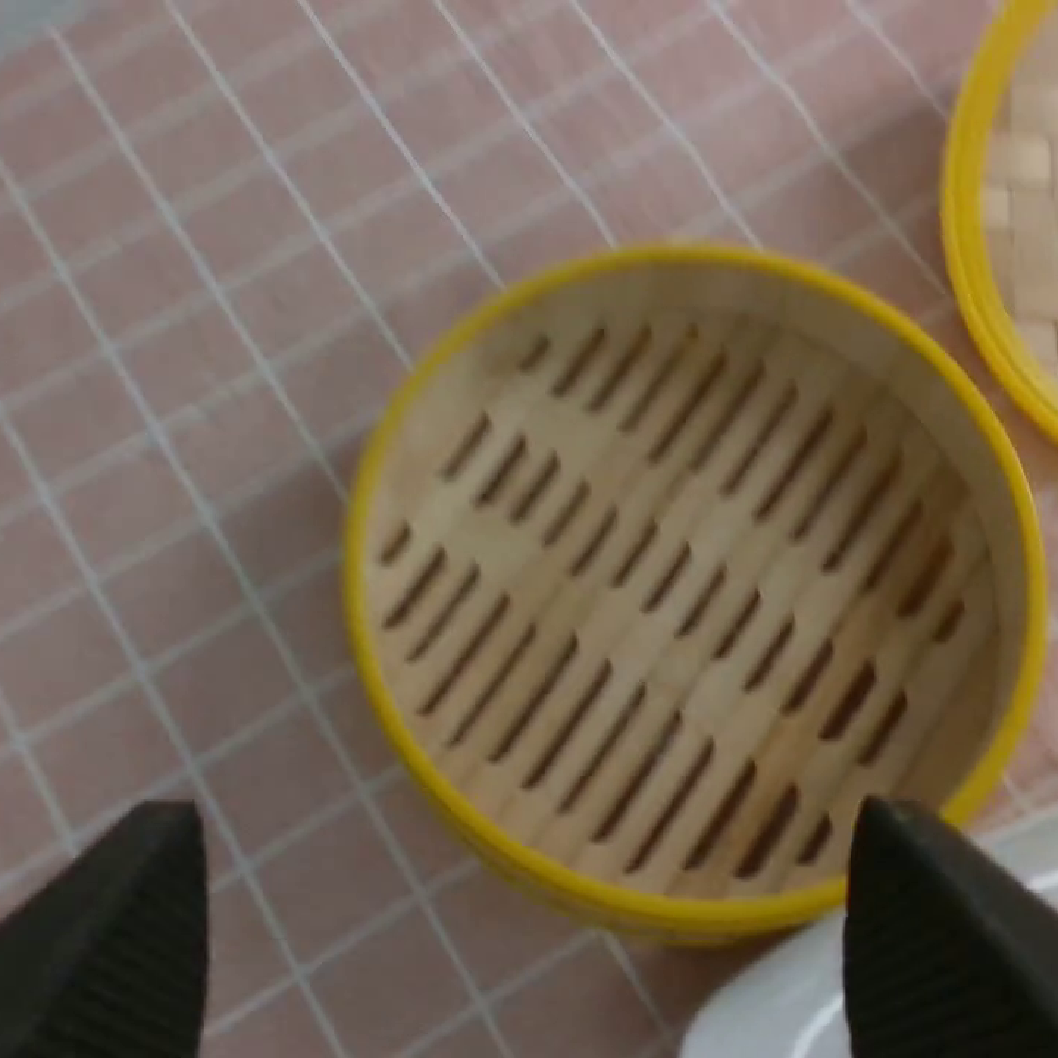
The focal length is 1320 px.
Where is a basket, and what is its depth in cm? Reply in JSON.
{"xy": [692, 548], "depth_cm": 45.8}
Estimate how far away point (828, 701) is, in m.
0.440
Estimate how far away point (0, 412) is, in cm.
51.2
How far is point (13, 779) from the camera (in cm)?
46.8
